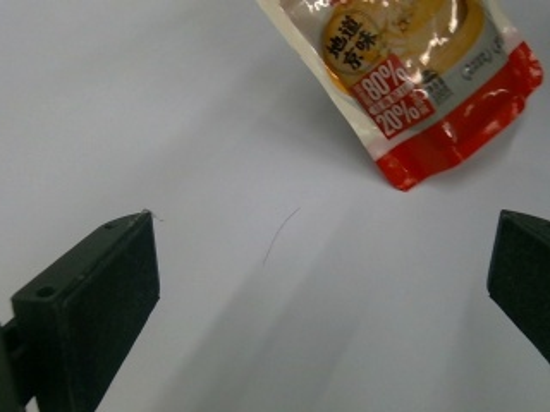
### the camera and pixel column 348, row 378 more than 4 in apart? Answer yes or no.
Yes

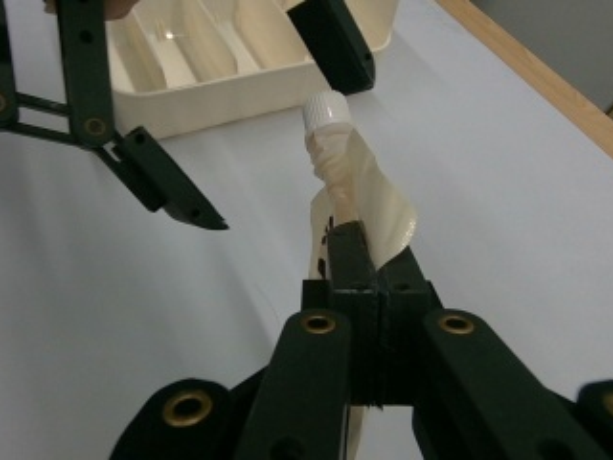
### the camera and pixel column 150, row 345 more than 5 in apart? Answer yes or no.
Yes

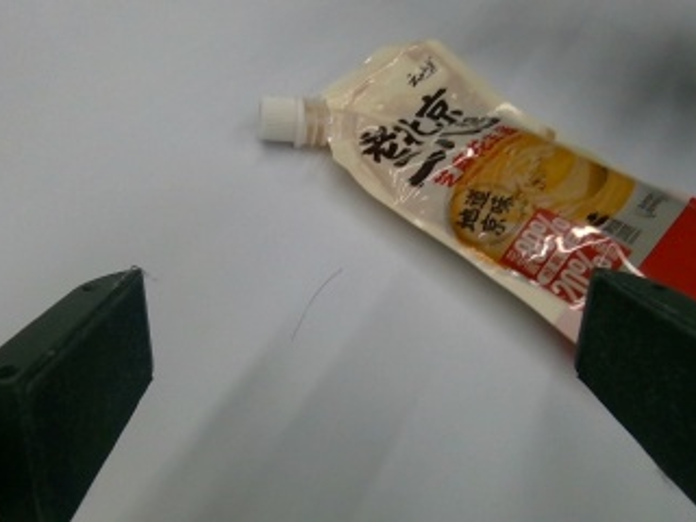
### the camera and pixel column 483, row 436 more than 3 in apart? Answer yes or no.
Yes

